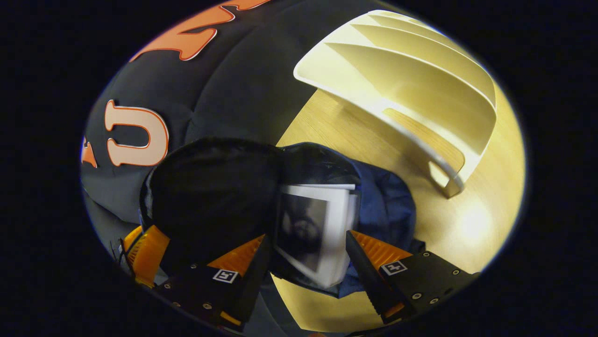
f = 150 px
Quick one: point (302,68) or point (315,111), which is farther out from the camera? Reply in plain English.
Of point (315,111) and point (302,68), the more distant from the viewpoint is point (315,111).
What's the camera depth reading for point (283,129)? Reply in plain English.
Looking through the camera, point (283,129) is about 465 mm away.
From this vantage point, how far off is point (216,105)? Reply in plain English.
Point (216,105) has a depth from the camera of 296 mm.
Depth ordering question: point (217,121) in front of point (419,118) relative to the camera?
No
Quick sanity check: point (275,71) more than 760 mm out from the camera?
No
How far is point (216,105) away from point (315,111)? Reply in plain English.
The segment joining point (216,105) and point (315,111) has a length of 274 mm.
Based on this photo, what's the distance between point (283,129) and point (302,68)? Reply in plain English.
A straight line from point (283,129) to point (302,68) would be 307 mm long.
